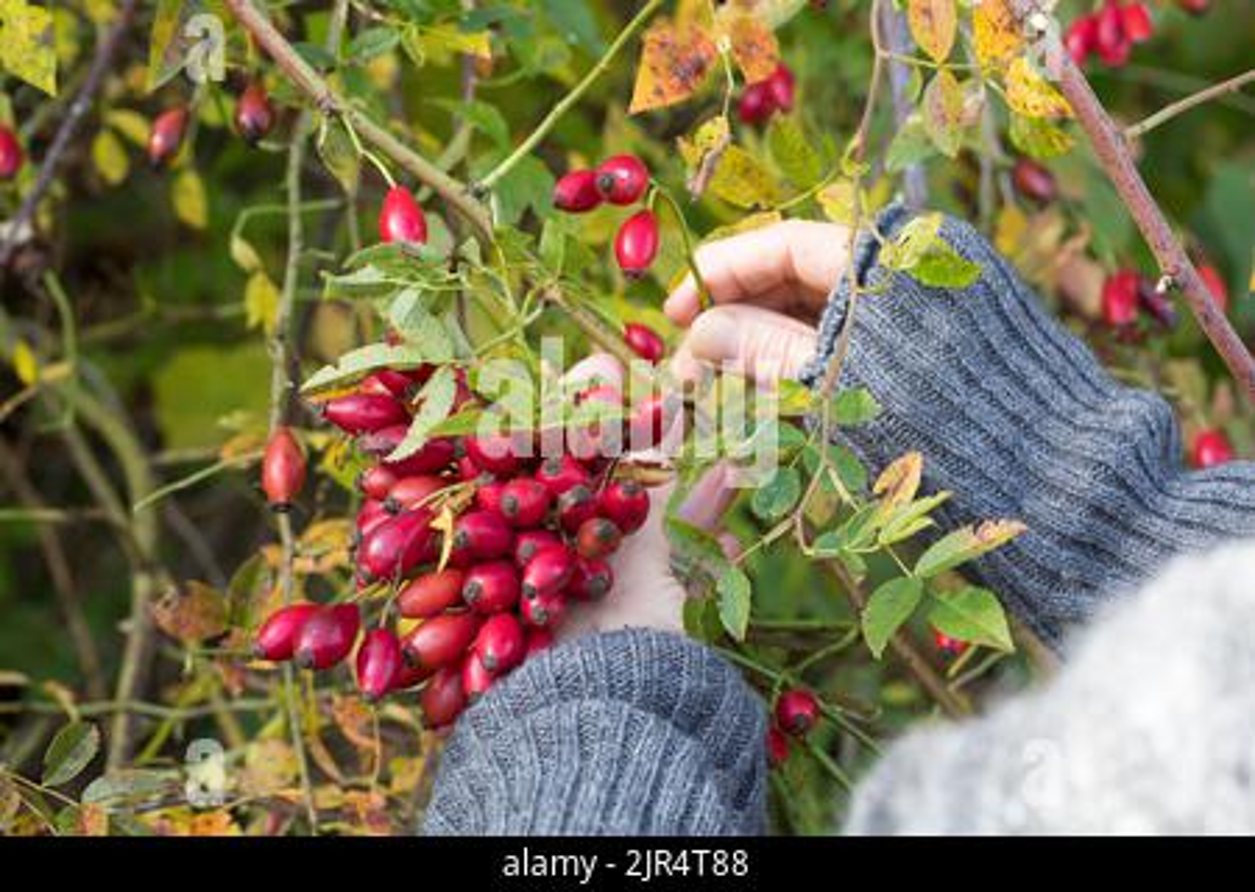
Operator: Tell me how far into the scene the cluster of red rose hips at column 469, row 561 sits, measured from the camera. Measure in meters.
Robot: About 0.963 m.
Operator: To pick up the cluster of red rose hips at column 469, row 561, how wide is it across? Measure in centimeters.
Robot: My estimate is 10.1 cm.
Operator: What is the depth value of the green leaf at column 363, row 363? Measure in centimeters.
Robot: About 91.4 cm from the camera.
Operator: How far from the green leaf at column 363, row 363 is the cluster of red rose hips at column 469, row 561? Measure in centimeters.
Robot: Around 8.4 cm.
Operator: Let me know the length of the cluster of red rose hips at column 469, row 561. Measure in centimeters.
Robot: close to 14.7 cm
